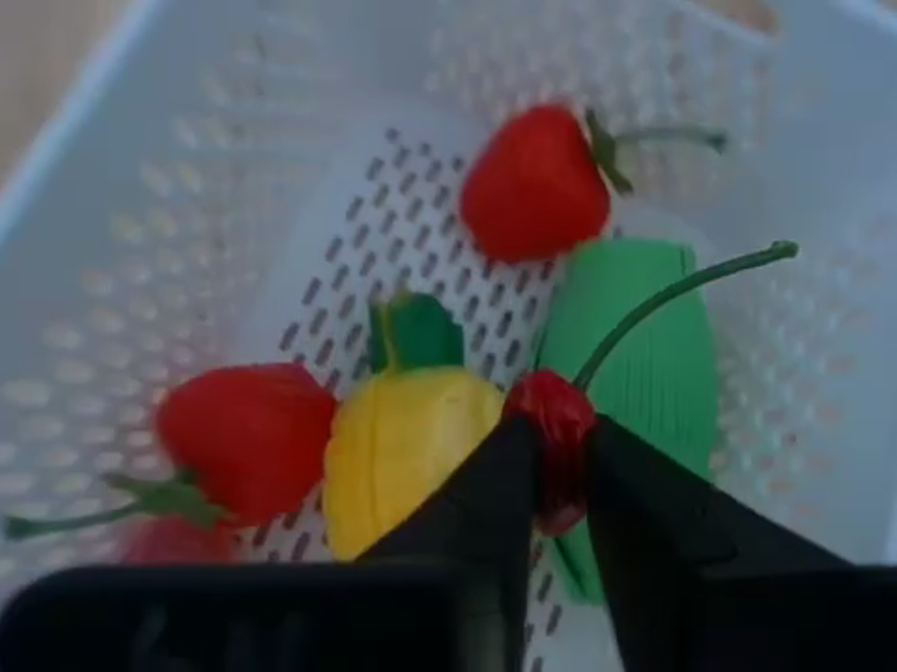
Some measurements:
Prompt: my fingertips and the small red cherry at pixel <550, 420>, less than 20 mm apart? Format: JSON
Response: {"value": true}

